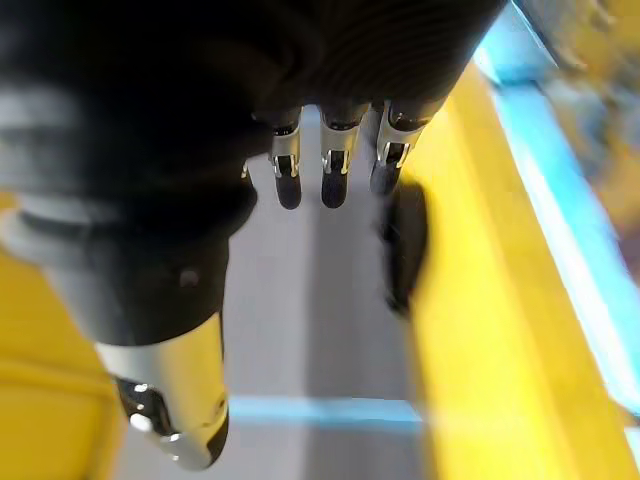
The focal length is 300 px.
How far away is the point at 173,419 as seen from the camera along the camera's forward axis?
0.082 m

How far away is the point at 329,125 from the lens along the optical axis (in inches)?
5.44

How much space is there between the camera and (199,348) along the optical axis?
0.219ft

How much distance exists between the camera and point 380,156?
0.136 metres

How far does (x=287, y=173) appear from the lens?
0.143 m

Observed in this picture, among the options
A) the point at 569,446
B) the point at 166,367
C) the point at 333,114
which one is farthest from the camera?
the point at 569,446

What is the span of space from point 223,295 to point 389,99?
0.187 feet

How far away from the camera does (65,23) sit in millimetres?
33

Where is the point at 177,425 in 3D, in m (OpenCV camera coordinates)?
(-0.039, 0.050, 0.088)

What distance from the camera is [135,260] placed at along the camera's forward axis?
0.049 m

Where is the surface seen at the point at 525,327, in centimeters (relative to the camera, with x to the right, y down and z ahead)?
(18.5, 6.5, 26.0)

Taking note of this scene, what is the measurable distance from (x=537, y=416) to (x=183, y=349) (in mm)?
293

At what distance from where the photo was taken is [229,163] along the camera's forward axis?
0.157ft

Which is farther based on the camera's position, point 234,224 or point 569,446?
point 569,446

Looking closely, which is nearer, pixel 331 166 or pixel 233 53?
pixel 233 53

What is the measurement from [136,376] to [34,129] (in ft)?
0.162

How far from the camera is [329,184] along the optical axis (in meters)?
0.188

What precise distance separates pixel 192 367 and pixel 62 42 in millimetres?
62

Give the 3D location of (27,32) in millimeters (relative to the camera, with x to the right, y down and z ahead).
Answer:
(-33, -25, 34)

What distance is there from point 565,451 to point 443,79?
29.1 centimetres

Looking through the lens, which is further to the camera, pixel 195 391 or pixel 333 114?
pixel 333 114

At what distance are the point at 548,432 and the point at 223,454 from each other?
2.634 ft

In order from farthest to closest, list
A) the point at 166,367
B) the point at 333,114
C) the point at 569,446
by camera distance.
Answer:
the point at 569,446, the point at 333,114, the point at 166,367
